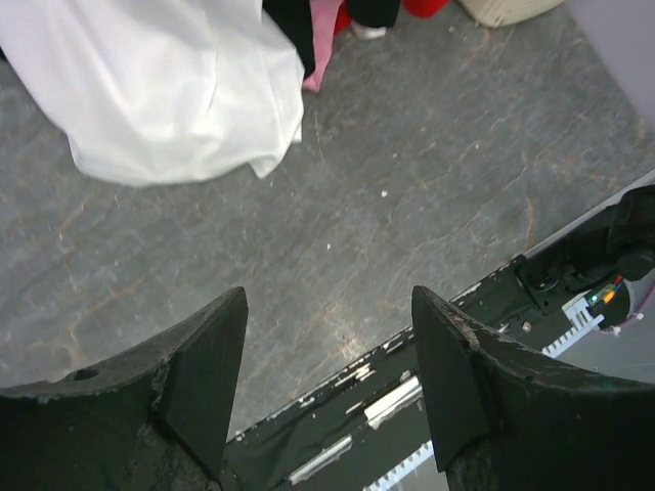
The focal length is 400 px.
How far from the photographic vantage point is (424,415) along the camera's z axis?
1.424 ft

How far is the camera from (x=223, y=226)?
43.4cm

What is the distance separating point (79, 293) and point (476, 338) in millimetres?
407

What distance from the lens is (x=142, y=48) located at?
405 mm

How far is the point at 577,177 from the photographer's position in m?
0.569

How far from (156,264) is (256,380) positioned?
15.7 cm

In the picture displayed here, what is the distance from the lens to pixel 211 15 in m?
0.391

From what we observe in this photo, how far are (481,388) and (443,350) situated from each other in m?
0.026

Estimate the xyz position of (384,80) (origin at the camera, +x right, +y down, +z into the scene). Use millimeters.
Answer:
(67, -219, 528)

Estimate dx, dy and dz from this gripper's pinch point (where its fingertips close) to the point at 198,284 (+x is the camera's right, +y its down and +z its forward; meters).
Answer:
(-0.139, 0.022, 0.265)

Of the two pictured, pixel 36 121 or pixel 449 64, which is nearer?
pixel 36 121

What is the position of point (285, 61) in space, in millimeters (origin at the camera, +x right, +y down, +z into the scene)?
(-53, -200, 434)

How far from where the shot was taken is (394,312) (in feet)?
1.498

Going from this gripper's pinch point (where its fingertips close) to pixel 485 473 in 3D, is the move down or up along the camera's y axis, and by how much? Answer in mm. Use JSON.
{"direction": "down", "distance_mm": 26}

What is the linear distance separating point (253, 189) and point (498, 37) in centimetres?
44.6

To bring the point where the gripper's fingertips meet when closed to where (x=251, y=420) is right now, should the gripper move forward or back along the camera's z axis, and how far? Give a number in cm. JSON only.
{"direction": "forward", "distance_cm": 24.7}

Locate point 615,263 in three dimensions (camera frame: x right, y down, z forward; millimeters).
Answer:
(315, 21, 441)

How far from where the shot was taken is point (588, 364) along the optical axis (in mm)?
498

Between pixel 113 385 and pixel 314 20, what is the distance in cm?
50.7

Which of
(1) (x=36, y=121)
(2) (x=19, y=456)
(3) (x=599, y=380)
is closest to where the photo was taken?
(2) (x=19, y=456)

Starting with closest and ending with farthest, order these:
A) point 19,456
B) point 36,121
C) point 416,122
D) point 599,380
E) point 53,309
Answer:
1. point 19,456
2. point 599,380
3. point 53,309
4. point 36,121
5. point 416,122

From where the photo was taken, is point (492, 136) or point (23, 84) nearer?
point (23, 84)

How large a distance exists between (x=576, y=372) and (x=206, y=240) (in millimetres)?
398

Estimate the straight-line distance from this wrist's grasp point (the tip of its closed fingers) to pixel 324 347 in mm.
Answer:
295

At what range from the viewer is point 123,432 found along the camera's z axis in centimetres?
6.1

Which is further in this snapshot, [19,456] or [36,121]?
[36,121]

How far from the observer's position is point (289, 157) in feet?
1.546
